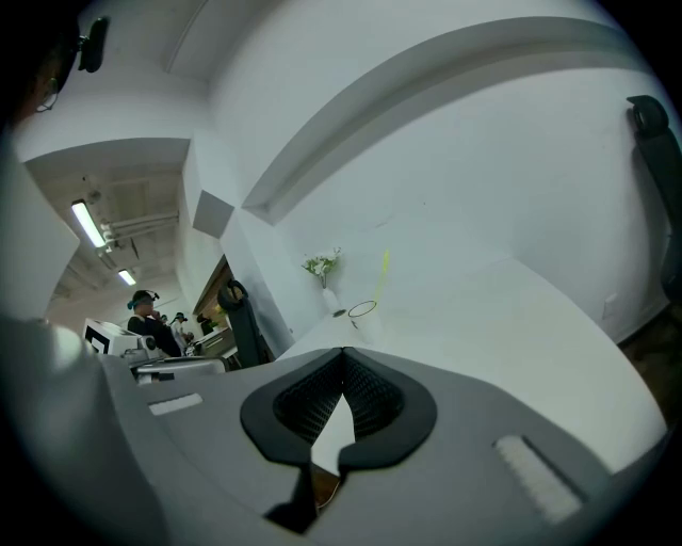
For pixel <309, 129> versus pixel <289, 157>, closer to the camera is pixel <309, 129>.
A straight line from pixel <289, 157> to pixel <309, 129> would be 15.8 cm long.
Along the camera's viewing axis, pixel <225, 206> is 74.8 cm out.
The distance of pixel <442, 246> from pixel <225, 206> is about 106.8 cm.
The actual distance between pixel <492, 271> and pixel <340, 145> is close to 72.8 cm.
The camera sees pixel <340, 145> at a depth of 57.0 cm.
